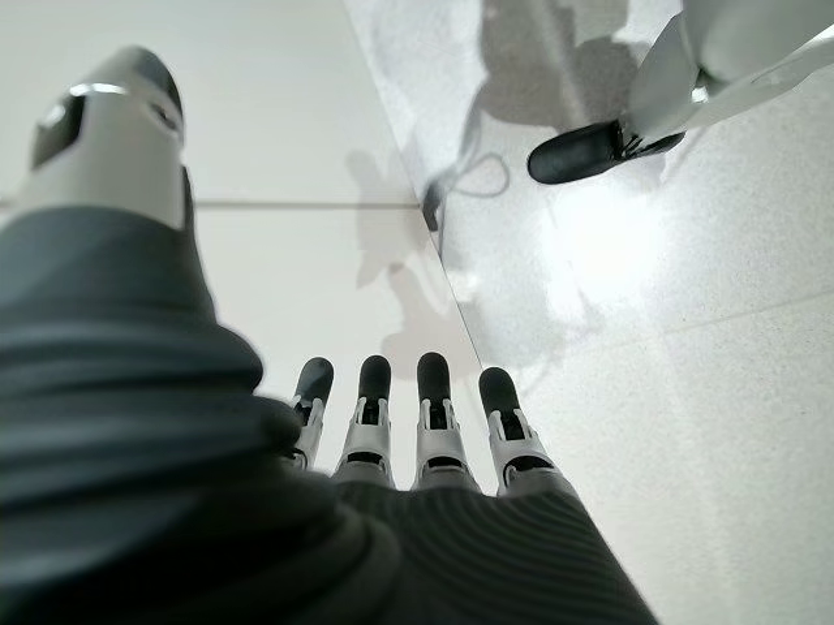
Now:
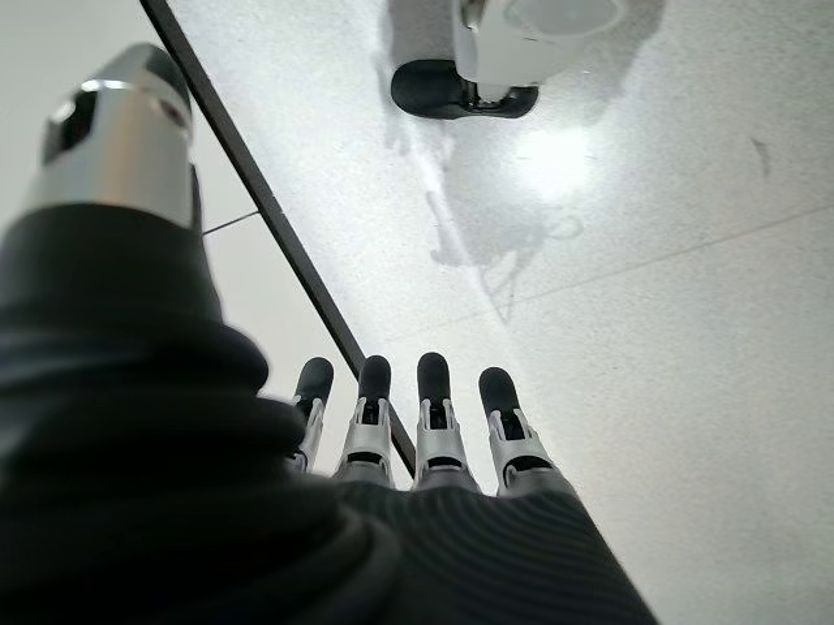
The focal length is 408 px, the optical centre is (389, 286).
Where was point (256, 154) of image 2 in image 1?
[419, 164]
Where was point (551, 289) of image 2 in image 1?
[743, 316]
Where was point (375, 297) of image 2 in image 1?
[526, 316]
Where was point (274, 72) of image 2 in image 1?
[453, 87]
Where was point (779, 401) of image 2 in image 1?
out of view
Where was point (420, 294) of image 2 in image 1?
[579, 315]
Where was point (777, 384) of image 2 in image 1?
out of view
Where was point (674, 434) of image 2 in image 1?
out of view
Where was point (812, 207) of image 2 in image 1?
out of view
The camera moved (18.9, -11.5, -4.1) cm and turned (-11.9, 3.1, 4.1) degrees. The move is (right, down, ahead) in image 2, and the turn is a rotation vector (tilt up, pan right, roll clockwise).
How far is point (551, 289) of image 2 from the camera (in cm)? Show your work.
Match in image 1: (743, 316)
Lens distortion: too large to triangulate
Estimated depth: about 60.9 cm
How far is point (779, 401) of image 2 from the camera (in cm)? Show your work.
Match in image 1: out of view, so can't triangulate
Estimated depth: about 62.0 cm
